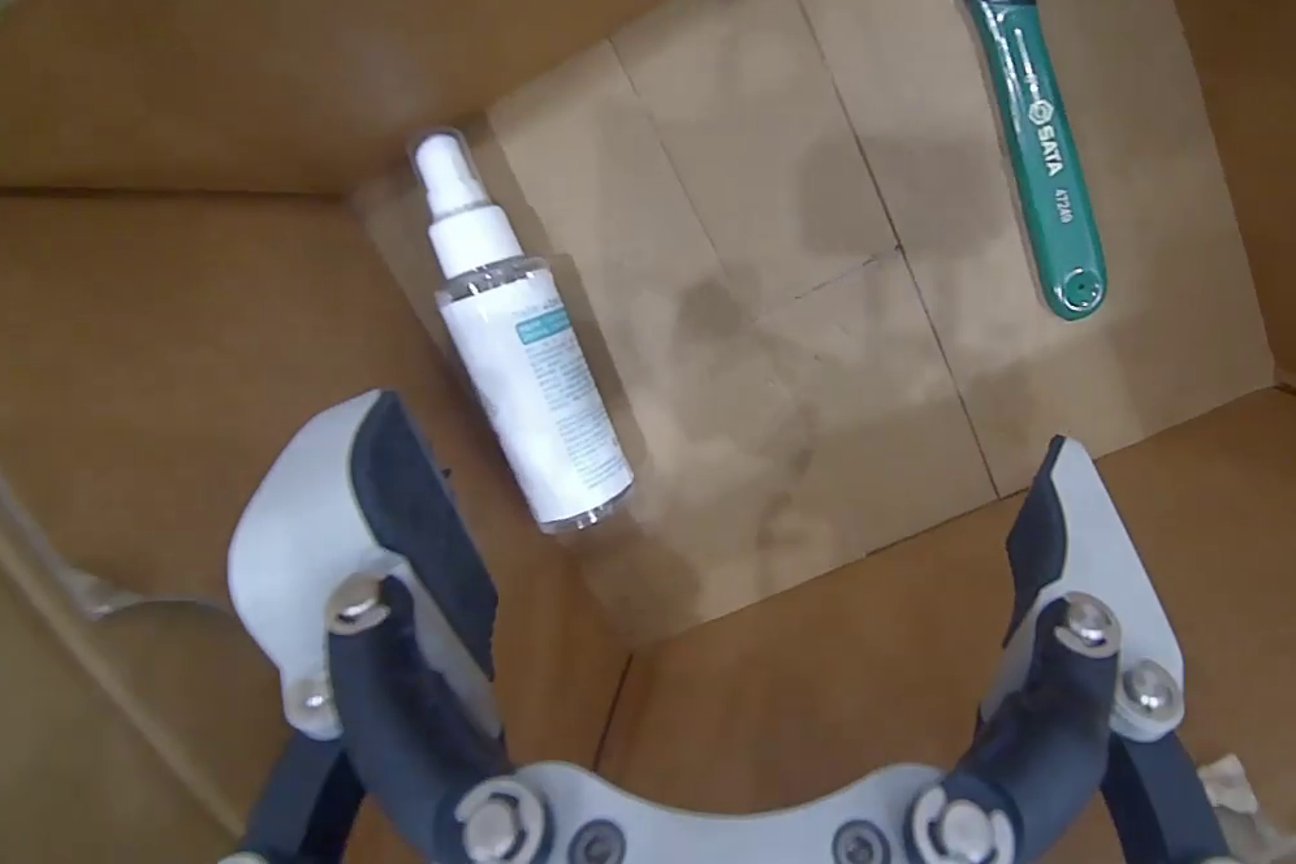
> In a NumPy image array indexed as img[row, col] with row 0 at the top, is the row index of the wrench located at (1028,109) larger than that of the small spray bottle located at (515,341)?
No
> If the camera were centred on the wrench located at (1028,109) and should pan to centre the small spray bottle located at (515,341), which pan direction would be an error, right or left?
Right
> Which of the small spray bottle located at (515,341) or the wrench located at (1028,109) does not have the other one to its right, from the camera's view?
The wrench
